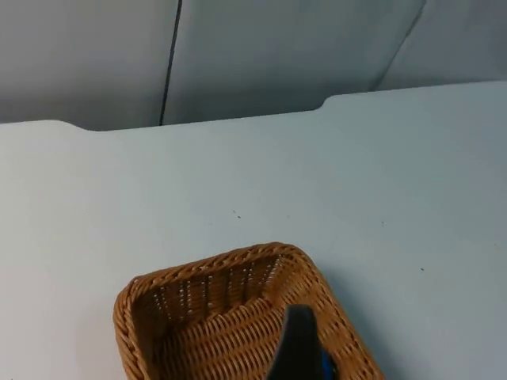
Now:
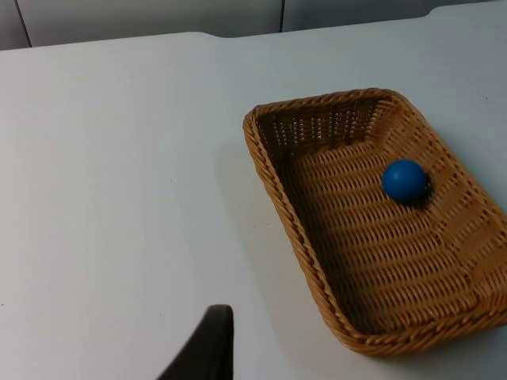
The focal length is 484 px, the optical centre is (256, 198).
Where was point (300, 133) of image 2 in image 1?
[188, 304]
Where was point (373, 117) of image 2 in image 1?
[272, 272]
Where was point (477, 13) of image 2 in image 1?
[366, 106]
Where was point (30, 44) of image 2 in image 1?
out of view
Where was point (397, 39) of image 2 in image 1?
[289, 140]
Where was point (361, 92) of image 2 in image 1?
[260, 249]
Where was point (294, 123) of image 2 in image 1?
[180, 291]
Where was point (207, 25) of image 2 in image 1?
[69, 108]
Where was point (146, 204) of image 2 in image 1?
out of view
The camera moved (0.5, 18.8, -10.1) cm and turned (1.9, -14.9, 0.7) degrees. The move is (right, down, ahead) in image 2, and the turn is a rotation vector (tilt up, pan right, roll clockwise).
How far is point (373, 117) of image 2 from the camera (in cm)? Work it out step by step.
Match in image 1: (272, 272)
Lens distortion: small
With the camera's turn undone = (272, 272) rotated by (-1.9, 14.9, -0.7) degrees = (404, 291)
Disparity in y = 291 - 117 = 174 px
Pixels from centre = 291 - 198 = 93 px
Depth = (focal length * move down - pixels from centre * move ahead) / disparity = (484 * 18.8 - 93 * (-10.1)) / 174 = (9099.2 - (-939.3)) / 174 = 10038.5 / 174 = 57.7 cm
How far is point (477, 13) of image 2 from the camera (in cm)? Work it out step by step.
Match in image 1: (366, 106)
Lens distortion: small
With the camera's turn undone = (366, 106) rotated by (-1.9, 14.9, -0.7) degrees = (508, 112)
Disparity in y = 112 - 13 = 99 px
Pixels from centre = 112 - 198 = -86 px
Depth = (focal length * move down - pixels from centre * move ahead) / disparity = (484 * 18.8 - (-86) * (-10.1)) / 99 = (9099.2 - 868.6) / 99 = 8230.6 / 99 = 83.1 cm
